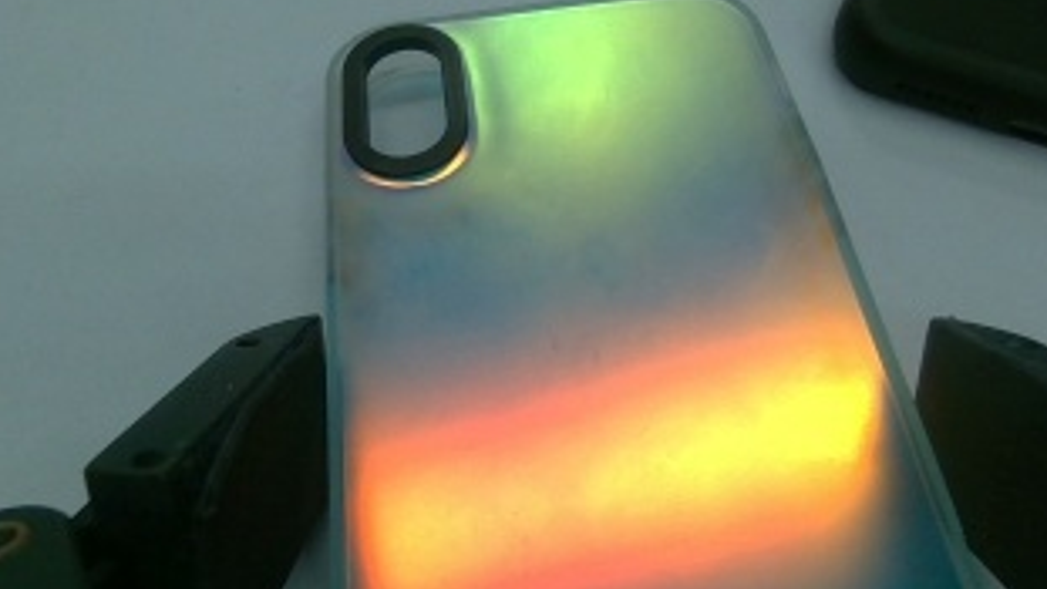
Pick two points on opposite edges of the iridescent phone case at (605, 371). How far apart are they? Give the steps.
True size ≈ 6.8 cm
Endpoints: (328, 371), (900, 371)
Size in pixels = 900 − 328 = 572 px
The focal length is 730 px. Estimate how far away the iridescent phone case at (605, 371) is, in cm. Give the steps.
Depth = focal length × true size / size in pixels = 730 × 6.8 / 572 = 8.7 cm
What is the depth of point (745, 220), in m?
0.096
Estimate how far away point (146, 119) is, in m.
0.131
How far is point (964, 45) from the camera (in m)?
0.124
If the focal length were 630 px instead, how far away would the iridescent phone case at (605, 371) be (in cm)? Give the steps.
Depth = focal length × true size / size in pixels = 630 × 6.8 / 572 = 7.5 cm
